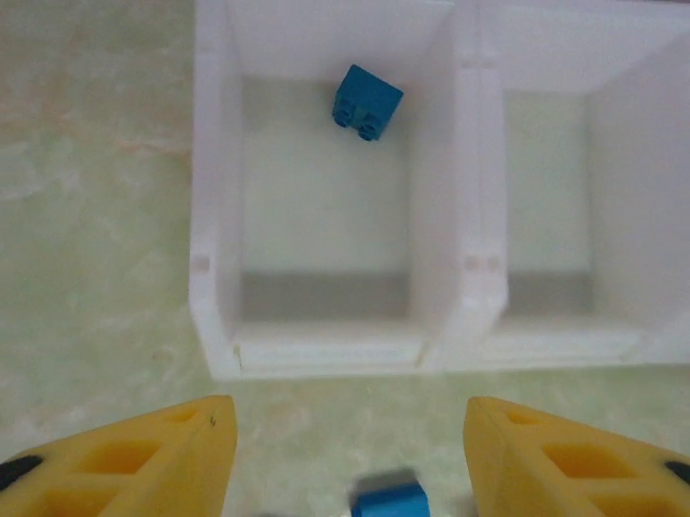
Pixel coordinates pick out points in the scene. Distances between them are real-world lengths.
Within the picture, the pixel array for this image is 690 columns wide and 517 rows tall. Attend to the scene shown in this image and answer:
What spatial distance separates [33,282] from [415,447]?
0.776ft

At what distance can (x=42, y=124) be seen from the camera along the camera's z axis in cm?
23.5

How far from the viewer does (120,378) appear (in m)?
0.233

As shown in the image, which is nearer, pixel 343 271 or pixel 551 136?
pixel 343 271

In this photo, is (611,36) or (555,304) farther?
(555,304)

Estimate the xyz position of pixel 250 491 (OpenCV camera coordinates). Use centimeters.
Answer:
(-5.4, 13.3, 23.9)

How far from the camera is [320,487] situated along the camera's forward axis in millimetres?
244

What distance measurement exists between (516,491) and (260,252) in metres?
0.198

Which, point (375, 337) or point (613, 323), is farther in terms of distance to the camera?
point (613, 323)

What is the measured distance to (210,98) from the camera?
0.561ft

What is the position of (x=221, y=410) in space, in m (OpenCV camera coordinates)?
(-0.025, 0.030, 0.084)

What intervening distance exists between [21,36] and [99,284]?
5.78 inches

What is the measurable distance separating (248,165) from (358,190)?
66mm

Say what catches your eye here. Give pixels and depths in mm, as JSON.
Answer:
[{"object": "blue brick", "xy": [388, 502], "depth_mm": 235}, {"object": "bins", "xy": [323, 351], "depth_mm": 206}]

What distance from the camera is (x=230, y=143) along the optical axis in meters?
0.200

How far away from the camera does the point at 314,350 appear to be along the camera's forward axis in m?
0.205

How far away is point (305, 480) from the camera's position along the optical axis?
243 millimetres

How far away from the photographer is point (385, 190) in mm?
256
